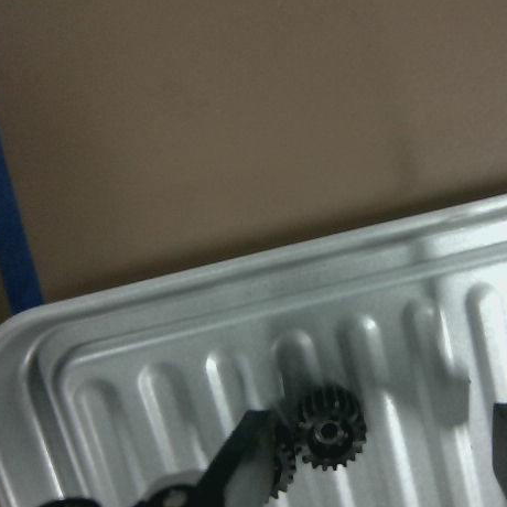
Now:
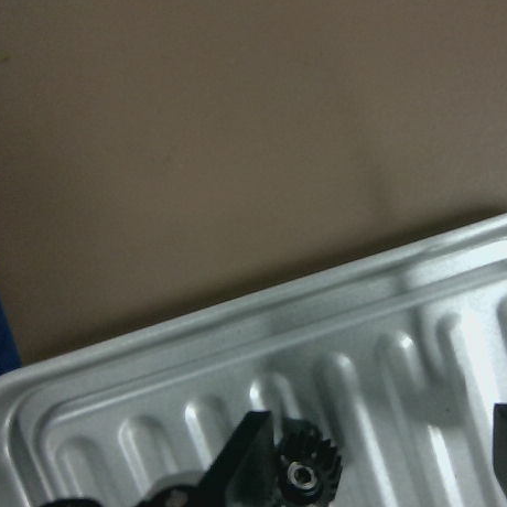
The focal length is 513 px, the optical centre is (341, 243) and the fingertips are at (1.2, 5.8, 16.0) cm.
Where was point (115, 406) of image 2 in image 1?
[135, 351]
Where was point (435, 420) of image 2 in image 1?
[455, 390]
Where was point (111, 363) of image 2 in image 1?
[135, 307]
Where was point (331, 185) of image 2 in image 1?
[366, 144]
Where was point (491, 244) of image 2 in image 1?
out of view
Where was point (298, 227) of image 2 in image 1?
[330, 184]
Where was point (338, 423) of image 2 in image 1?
[360, 383]
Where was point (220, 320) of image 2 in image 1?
[248, 272]
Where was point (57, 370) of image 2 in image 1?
[79, 311]
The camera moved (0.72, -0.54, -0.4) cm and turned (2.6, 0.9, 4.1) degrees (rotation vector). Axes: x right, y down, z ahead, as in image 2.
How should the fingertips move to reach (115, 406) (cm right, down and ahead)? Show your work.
Match in image 1: (135, 351)
Lens distortion: small, but the parallax is too slight for a reliable depth
Estimated depth ≈ 15.4 cm
Right of the camera = (x - centre x) × depth / focal length = (115 - 341) × 15.4 / 513 = -6.8 cm
Down from the camera = (y - centre y) × depth / focal length = (406 - 243) × 15.4 / 513 = 4.9 cm
Offset = (right, down, depth) - fingertips = (-6.8, 4.9, 15.4) - (1.2, 5.8, 16.0) = (-8.0, -0.9, -0.6) cm
Would the fingertips close on that exact spot? no
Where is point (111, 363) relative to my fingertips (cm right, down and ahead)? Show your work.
Match in image 1: (135, 307)
Lens distortion: small
Without the rotation = (135, 307) rotated by (-2.6, -0.9, -4.1) degrees = (130, 346)
Parallax in x = 130 - 111 = 19 px
Pixels from centre = 130 - 341 = -211 px
Depth = (focal length × move right - pixels from centre × move ahead) / parallax = (513 × 0.72 - (-211) × (-0.4)) / 19 = (369.36 - 84.4) / 19 = 284.96 / 19 = 15.0 cm
Right of the camera = (x - centre x) × depth / focal length = (111 - 341) × 15.0 / 513 = -6.7 cm
Down from the camera = (y - centre y) × depth / focal length = (363 - 243) × 15.0 / 513 = 3.5 cm
Offset = (right, down, depth) - fingertips = (-6.7, 3.5, 15.0) - (1.2, 5.8, 16.0) = (-7.9, -2.3, -1.0) cm
Would the fingertips close on that exact spot? no
